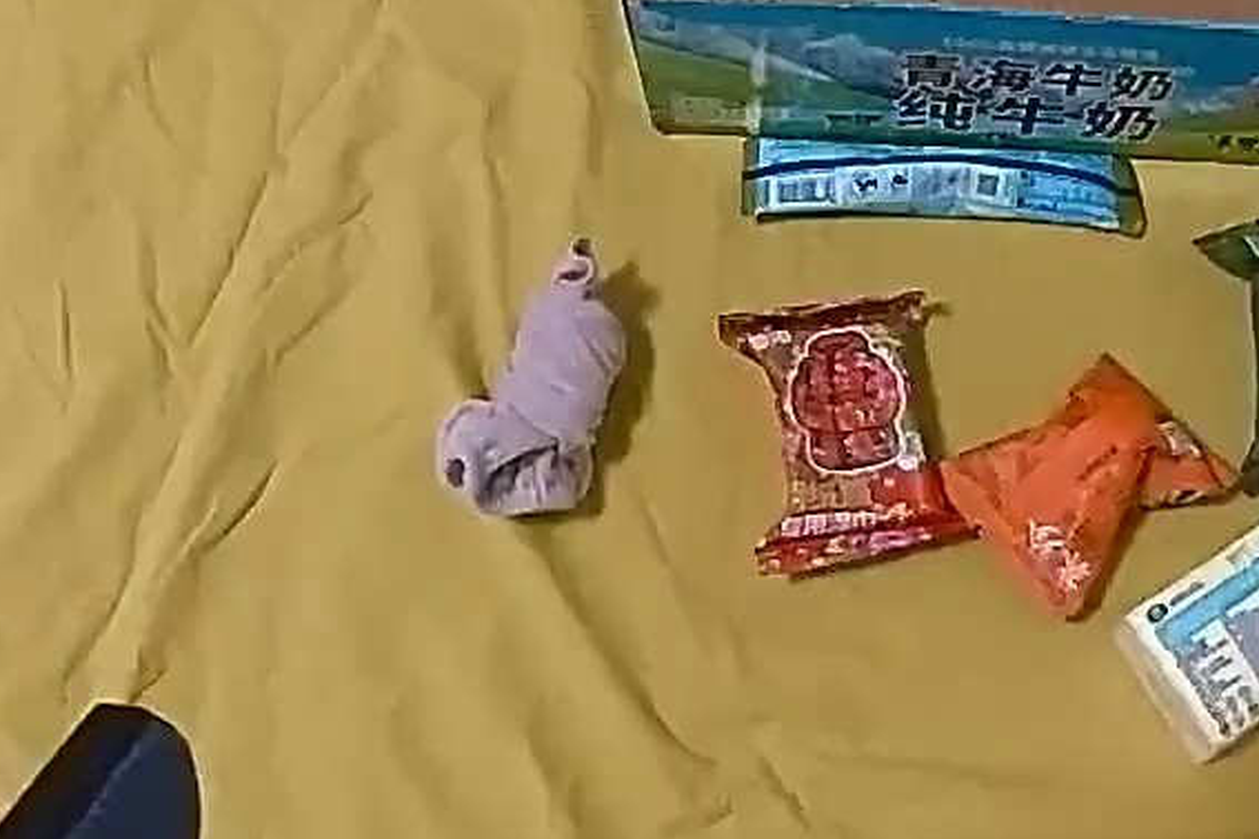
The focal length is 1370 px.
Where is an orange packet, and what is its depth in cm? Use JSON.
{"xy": [1082, 478], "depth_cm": 50.7}
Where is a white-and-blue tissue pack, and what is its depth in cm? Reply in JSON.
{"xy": [1257, 622], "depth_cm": 46.8}
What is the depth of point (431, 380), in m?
0.565
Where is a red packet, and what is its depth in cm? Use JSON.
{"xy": [842, 429], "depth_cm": 52.9}
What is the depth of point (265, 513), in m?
0.545
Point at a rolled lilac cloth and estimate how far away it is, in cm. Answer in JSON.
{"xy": [536, 411], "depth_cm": 52.1}
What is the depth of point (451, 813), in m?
0.493
